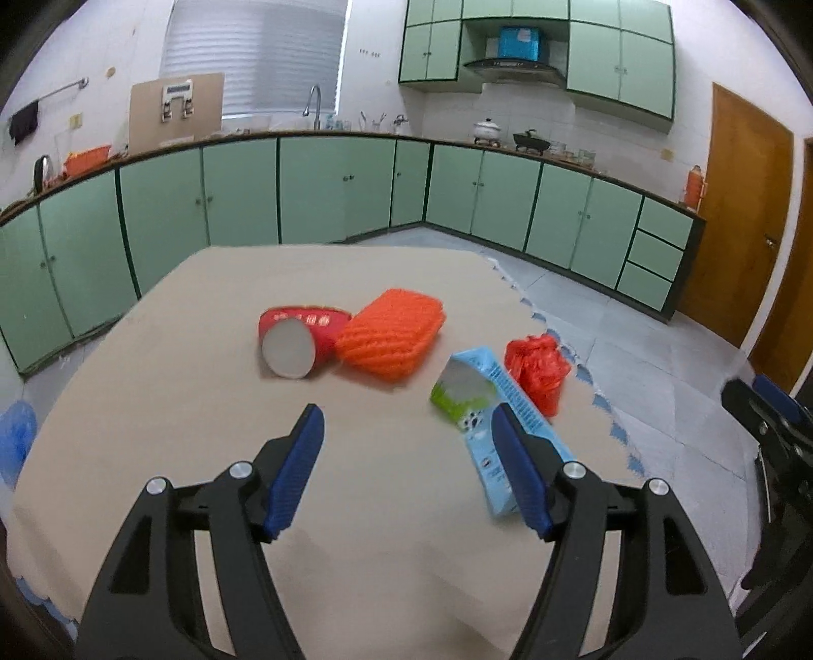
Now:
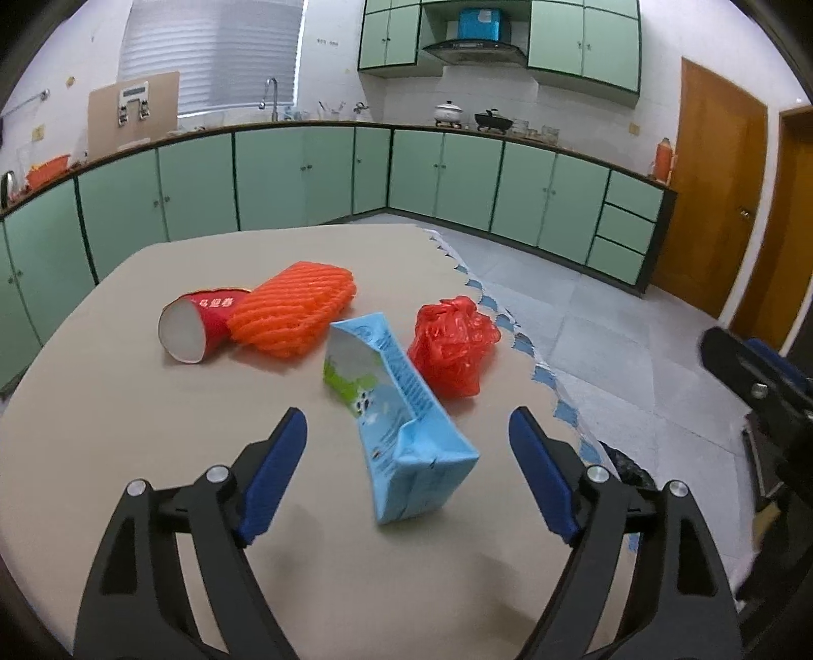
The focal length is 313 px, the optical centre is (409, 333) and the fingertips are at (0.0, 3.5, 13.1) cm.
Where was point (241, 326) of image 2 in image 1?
[352, 348]
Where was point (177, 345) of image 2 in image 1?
[280, 361]
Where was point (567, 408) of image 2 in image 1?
[619, 429]
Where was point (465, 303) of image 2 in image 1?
[550, 341]
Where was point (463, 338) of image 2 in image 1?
[555, 372]
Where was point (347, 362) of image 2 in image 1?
[458, 387]
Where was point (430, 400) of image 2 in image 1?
[540, 421]
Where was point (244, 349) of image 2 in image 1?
[348, 367]
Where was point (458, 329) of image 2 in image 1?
[551, 364]
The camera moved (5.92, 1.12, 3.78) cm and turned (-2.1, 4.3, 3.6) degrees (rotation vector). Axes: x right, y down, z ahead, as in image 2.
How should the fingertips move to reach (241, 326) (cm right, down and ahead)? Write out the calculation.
Same point in image 1: (352, 348)
Lens distortion: too large to triangulate
Estimated depth ≈ 20.6 cm
Right of the camera ≈ -12.3 cm
Down from the camera ≈ -0.5 cm
Offset = (right, down, depth) - fingertips = (-12.3, -0.5, 20.6) - (0.0, 3.5, 13.1) = (-12.3, -4.0, 7.5) cm
Between the fingers? no
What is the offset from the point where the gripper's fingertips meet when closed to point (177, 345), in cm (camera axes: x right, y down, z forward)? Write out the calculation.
Same point in image 1: (280, 361)
Lens distortion: too large to triangulate
Estimated depth ≈ 19.6 cm
Right of the camera ≈ -18.2 cm
Down from the camera ≈ 1.0 cm
Offset = (right, down, depth) - fingertips = (-18.2, 1.0, 19.6) - (0.0, 3.5, 13.1) = (-18.2, -2.5, 6.5) cm
Between the fingers? no
